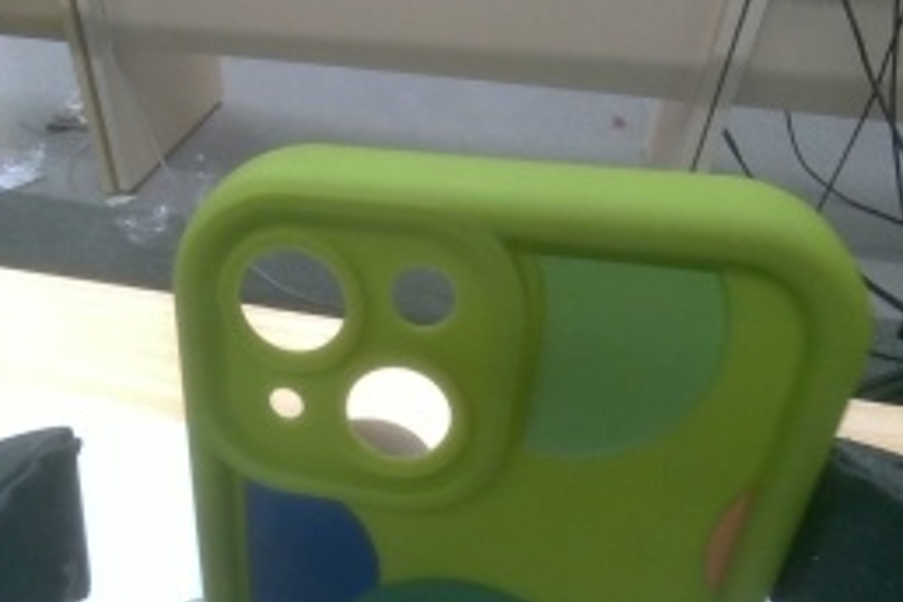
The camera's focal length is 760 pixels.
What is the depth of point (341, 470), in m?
0.098
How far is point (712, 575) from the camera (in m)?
0.098
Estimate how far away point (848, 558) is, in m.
0.079
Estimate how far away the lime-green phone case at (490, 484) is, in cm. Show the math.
Physical size: about 7.3 cm
Edge pixels: (197, 484), (813, 484)
Apparent size = 813 - 197 = 616 px
Depth = focal length * physical size / apparent size = 760 * 7.3 / 616 = 9.0 cm
